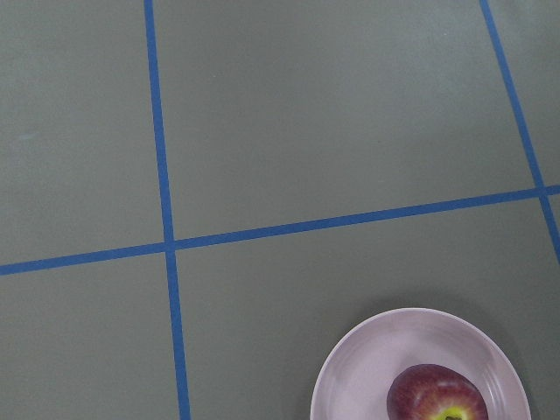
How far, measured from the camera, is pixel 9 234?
0.43 meters

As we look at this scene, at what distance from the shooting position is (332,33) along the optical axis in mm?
483

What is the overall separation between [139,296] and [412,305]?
0.916ft

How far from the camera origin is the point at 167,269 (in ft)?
1.38

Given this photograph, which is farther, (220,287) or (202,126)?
(202,126)

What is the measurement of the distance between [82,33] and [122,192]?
0.20m

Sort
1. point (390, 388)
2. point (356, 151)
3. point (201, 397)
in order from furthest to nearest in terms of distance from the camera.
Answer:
point (356, 151)
point (201, 397)
point (390, 388)

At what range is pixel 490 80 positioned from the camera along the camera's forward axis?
472 mm

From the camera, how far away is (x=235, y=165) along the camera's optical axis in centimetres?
44.6

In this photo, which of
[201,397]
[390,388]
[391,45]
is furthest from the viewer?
[391,45]

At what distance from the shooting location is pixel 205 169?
0.45m

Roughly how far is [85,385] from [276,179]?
0.922 feet

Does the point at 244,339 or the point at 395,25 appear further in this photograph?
the point at 395,25

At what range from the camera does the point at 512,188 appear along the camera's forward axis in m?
0.44

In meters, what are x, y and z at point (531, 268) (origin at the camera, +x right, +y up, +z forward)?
(0.264, -0.059, 0.425)

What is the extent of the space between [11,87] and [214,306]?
0.34m

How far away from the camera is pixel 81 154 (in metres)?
0.45

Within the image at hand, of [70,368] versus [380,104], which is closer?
[70,368]

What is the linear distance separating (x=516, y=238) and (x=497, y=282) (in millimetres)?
53

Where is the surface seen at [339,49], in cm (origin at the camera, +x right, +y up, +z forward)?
(7.1, 19.1, 47.9)

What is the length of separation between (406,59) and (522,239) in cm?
24.0

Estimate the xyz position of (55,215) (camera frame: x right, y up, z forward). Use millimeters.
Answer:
(-239, -4, 432)

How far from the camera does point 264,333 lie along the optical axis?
40.8 centimetres
